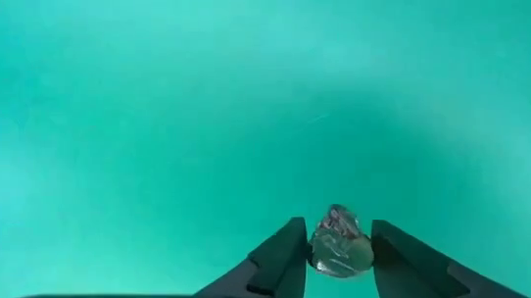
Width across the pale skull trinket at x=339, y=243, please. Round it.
2 cm.

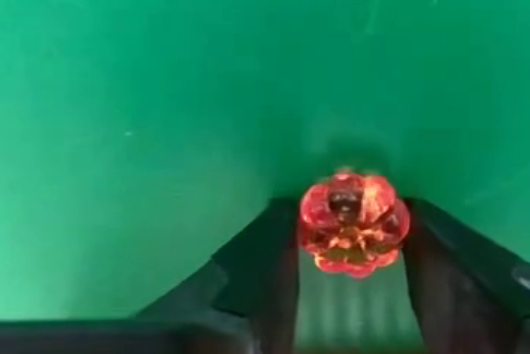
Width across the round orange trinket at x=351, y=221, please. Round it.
2 cm.

